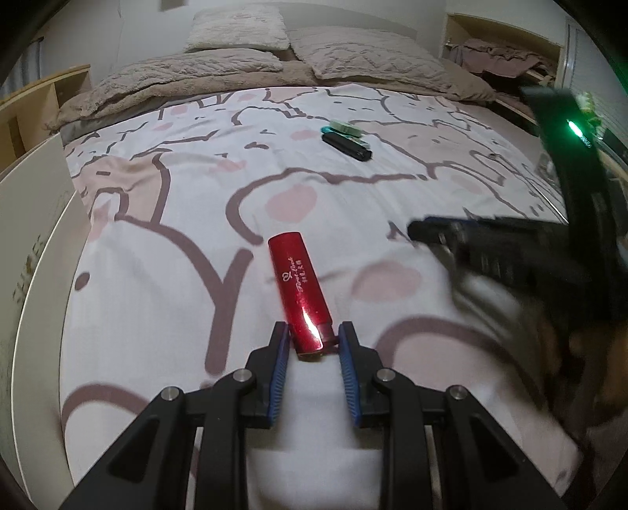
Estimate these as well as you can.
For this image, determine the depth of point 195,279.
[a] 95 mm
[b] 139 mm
b
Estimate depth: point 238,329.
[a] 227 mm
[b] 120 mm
b
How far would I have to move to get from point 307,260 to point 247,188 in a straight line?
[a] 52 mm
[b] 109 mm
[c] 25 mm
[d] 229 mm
b
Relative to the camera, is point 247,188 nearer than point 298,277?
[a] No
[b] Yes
a
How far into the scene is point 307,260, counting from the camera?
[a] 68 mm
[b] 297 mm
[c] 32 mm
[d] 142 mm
d
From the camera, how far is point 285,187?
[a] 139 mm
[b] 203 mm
b
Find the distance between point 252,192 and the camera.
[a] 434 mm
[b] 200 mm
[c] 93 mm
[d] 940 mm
b
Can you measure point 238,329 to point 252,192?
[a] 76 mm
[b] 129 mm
b
